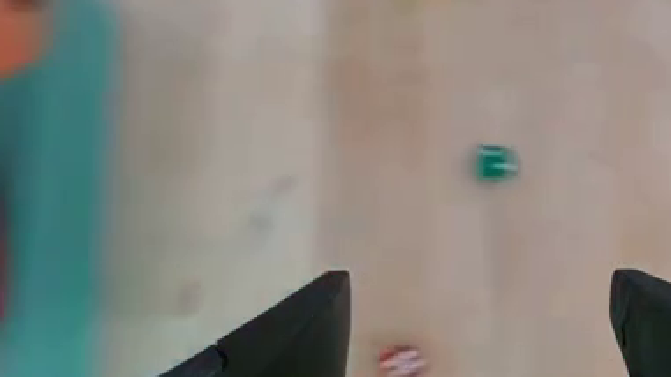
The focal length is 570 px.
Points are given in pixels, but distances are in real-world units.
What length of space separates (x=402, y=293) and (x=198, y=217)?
92mm

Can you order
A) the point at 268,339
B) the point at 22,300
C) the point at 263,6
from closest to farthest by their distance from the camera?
the point at 268,339 → the point at 22,300 → the point at 263,6

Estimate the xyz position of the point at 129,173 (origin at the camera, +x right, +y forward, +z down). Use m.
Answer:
(-0.084, 0.255, -0.006)

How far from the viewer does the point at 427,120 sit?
0.26 metres

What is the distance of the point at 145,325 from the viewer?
0.24 metres

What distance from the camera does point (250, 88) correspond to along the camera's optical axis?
0.866ft

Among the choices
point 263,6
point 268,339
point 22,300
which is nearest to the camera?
point 268,339

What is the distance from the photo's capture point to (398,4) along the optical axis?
27.4 centimetres

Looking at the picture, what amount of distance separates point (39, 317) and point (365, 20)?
0.18m

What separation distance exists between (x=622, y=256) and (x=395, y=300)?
108 mm

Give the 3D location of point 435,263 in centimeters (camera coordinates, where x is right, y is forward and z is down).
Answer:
(4.4, 24.6, 3.3)

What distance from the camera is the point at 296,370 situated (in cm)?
7.7

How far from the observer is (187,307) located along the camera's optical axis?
243mm

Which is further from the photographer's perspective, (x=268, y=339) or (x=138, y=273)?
(x=138, y=273)

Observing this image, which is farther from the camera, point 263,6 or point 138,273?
point 263,6

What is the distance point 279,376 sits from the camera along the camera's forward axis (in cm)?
7.1

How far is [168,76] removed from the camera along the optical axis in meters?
0.27

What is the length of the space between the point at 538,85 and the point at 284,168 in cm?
12.6

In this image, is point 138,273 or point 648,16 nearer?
point 138,273

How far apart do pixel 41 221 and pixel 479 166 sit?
18.4cm

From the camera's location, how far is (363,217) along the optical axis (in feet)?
0.82

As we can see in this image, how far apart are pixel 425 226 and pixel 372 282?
0.03 metres

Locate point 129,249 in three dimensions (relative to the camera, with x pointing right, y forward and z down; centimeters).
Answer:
(-8.2, 24.8, 2.5)
